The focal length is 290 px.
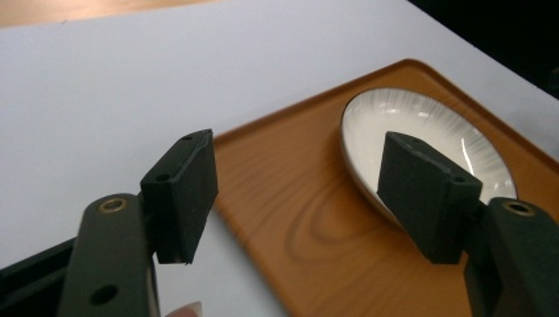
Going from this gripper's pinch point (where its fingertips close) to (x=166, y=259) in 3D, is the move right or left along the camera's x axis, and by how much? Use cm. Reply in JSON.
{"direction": "left", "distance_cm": 3.7}

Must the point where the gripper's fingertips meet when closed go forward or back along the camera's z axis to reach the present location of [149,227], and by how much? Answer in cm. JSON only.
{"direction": "back", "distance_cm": 3.2}

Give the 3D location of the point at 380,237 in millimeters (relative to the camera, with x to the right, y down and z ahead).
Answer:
(86, 67, 245)

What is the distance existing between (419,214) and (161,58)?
0.31 metres

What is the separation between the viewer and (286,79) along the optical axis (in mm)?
344

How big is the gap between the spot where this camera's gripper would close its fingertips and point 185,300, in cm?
13.6

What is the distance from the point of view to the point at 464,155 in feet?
1.03

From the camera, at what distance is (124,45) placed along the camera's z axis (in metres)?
0.31

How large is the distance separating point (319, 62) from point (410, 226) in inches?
12.87

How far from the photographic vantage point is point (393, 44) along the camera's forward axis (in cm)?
46.2

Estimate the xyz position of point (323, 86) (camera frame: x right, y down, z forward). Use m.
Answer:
(0.054, -0.089, 0.353)

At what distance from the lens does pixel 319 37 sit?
1.376 feet

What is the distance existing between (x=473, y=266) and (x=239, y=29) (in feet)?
1.26

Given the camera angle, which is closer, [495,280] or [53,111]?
[495,280]

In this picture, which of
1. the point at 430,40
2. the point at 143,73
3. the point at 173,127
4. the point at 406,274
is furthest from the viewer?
the point at 430,40

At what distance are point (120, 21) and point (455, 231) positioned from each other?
396mm

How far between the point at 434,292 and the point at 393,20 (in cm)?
46.7

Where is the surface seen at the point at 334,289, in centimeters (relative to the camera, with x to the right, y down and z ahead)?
(4.0, 9.7, 21.0)

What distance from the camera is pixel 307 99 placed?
0.31 m

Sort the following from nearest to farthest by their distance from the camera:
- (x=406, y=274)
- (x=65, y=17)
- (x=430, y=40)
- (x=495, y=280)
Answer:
(x=495, y=280) → (x=406, y=274) → (x=65, y=17) → (x=430, y=40)

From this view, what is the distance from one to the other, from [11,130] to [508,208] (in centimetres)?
31.3

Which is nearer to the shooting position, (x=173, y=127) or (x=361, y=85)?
(x=173, y=127)

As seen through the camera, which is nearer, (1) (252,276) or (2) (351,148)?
(1) (252,276)

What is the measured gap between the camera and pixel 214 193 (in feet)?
0.36

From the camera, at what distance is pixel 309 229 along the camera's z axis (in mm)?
234

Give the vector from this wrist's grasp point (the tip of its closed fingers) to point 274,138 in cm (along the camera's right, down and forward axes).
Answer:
(-0.9, -1.6, 17.5)

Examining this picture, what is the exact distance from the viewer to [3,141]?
0.22 m
